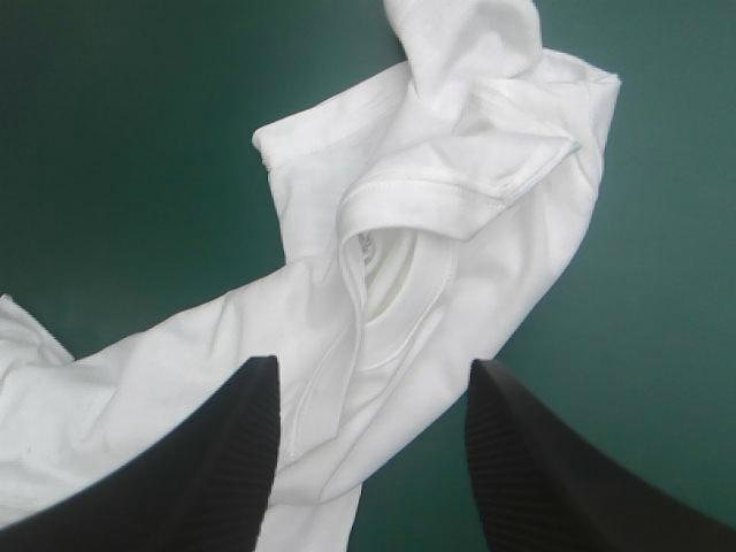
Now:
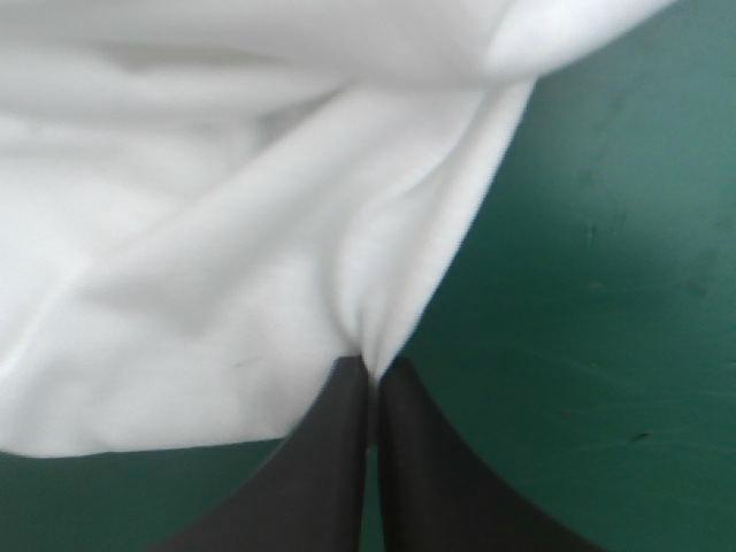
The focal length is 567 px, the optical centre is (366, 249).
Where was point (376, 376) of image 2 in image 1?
on the gripper
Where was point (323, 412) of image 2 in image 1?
on the gripper
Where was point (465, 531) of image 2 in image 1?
on the gripper
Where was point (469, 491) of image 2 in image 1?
on the gripper
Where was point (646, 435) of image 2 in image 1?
out of view
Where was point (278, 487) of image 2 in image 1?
on the gripper
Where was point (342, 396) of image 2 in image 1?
on the gripper
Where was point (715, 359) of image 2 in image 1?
out of view
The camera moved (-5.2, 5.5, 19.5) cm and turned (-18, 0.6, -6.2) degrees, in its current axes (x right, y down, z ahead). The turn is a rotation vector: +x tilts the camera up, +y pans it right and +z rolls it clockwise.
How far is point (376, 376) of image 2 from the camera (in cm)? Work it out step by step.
Match in image 1: it moves with the camera, so can't triangulate
Depth ≈ 10.8 cm
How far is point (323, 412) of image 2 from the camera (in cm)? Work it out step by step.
Match in image 1: it moves with the camera, so can't triangulate
Depth ≈ 9.4 cm
